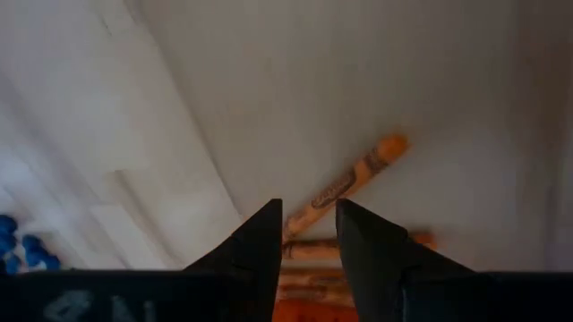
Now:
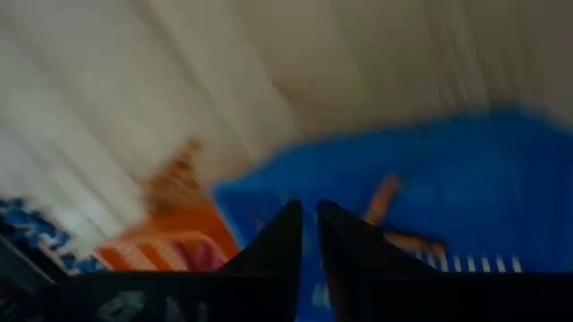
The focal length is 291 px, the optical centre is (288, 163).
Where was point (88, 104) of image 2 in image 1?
[254, 158]
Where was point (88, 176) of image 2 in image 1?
[173, 235]
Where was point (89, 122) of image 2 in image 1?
[232, 180]
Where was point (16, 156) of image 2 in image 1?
[42, 174]
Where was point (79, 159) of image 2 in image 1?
[171, 213]
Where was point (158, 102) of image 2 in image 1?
[420, 200]
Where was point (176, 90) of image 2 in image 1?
[482, 198]
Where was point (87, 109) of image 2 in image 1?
[244, 164]
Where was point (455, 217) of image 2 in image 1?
out of view
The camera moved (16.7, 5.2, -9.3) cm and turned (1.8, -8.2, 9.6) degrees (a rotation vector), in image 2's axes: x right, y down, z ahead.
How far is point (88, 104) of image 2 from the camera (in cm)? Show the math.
Same point in image 1: (254, 158)
Lens distortion: small
Without the rotation = (254, 158) rotated by (-1.8, 8.2, -9.6) degrees = (296, 169)
Disparity in x = 296 − 88 = 208 px
Pixels from centre = 296 − 288 = 8 px
Depth = (focal length × move right − pixels from centre × move ahead) / disparity = (291 × 16.7 − 8 × (-9.3)) / 208 = (4859.7 − (-74.4)) / 208 = 4934.1 / 208 = 23.7 cm
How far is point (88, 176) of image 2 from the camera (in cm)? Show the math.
Same point in image 1: (173, 235)
Lens distortion: small
Without the rotation = (173, 235) rotated by (-1.8, 8.2, -9.6) degrees = (232, 256)
Disparity in x = 232 − 88 = 144 px
Pixels from centre = 232 − 288 = -56 px
Depth = (focal length × move right − pixels from centre × move ahead) / disparity = (291 × 16.7 − (-56) × (-9.3)) / 144 = (4859.7 − 520.8) / 144 = 4338.9 / 144 = 30.1 cm
